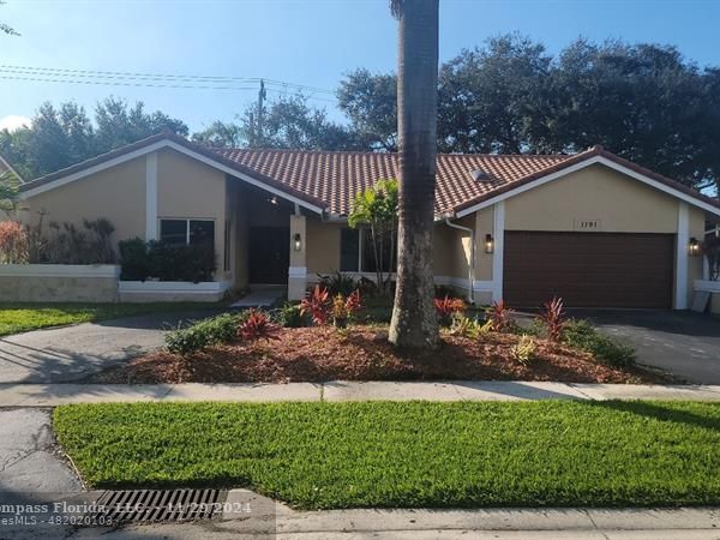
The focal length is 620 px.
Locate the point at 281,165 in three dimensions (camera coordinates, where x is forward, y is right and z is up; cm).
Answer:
(2201, -280, 375)

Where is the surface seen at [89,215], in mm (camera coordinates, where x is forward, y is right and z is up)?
(16901, -7390, 1491)

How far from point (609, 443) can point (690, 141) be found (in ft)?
95.3

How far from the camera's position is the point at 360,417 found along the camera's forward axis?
6.28 metres

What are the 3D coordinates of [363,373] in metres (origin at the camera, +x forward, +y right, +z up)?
(8.20, 0.04, -1.38)

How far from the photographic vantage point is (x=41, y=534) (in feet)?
13.3

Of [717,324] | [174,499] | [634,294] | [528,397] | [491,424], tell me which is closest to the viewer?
[174,499]

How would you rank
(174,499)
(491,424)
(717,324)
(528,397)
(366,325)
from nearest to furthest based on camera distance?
1. (174,499)
2. (491,424)
3. (528,397)
4. (366,325)
5. (717,324)

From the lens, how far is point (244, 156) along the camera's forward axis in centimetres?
2253

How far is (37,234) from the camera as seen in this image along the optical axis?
53.9ft

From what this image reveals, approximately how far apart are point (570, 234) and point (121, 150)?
40.3 feet

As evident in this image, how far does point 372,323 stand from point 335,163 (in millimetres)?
12161

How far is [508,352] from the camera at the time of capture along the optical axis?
9081mm

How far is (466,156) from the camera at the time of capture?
75.3 feet

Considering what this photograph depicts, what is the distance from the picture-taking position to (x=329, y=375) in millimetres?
8176

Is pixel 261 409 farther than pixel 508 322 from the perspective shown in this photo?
No

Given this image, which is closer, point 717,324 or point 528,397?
point 528,397

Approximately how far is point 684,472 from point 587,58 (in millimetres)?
30818

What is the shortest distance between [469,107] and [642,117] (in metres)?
8.46

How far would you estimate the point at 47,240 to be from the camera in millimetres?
16520

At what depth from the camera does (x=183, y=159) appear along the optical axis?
1683 cm

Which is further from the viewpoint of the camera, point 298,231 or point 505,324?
point 298,231

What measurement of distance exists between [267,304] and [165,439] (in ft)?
34.8
